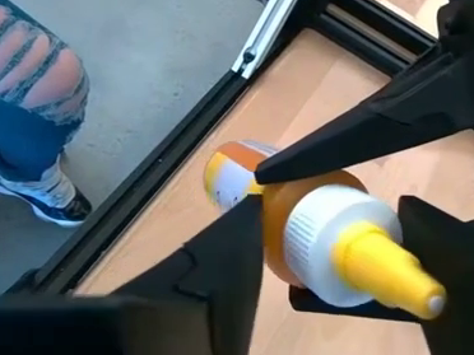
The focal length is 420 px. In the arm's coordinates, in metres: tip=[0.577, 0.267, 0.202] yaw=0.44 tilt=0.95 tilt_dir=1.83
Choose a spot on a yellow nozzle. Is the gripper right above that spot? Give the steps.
Yellow nozzle: pixel (385, 267)
Spot straight below the gripper: (336, 215)
Gap right in the picture: about 0.005 m
Gap up in the picture: about -0.018 m
Picture right, in the arm's axes = (cos(yaw), sin(yaw)) = (cos(0.44), sin(0.44)) = (0.905, 0.426)
Picture up, in the arm's axes = (-sin(yaw), cos(yaw)) = (-0.426, 0.905)
Move = gap right * picture right + gap up * picture up = 0.005 * (0.905, 0.426) + (-0.018) * (-0.426, 0.905) = (0.012, -0.014) m
Target = tip + move = (0.577, 0.267) + (0.012, -0.014) = (0.589, 0.253) m
Length of the move = sqrt(0.012^2 + (-0.014)^2) = 0.018 m
Lined up (within 0.02 m)? 0.018 < 0.02, so yes
